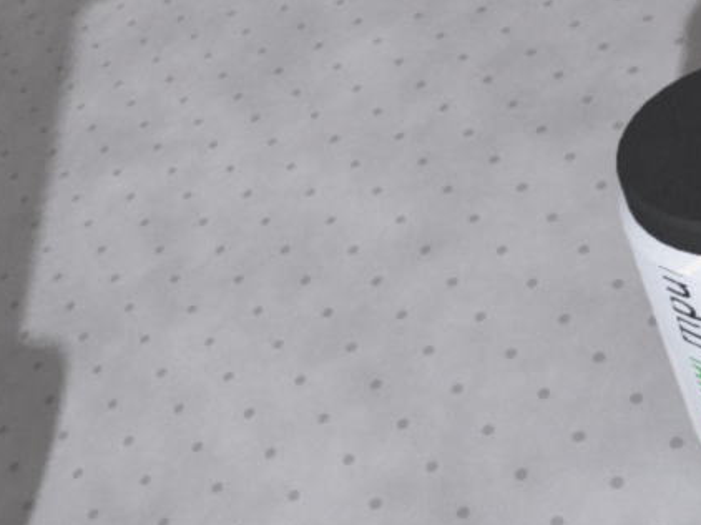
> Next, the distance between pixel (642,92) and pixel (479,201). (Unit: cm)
9cm
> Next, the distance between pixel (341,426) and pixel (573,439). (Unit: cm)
10cm
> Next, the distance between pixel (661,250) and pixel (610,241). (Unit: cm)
17cm
